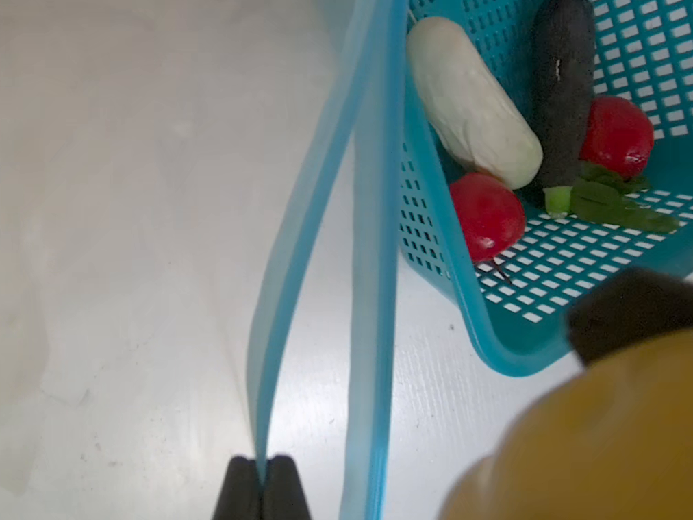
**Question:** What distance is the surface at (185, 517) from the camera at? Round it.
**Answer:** 30 centimetres

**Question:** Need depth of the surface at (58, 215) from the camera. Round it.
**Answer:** 24 centimetres

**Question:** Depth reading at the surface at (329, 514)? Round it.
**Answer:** 34 centimetres

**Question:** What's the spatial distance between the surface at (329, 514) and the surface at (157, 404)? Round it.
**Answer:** 15 centimetres

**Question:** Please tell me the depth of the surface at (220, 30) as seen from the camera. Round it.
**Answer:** 27 centimetres

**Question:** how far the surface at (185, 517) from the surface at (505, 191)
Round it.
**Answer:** 29 centimetres

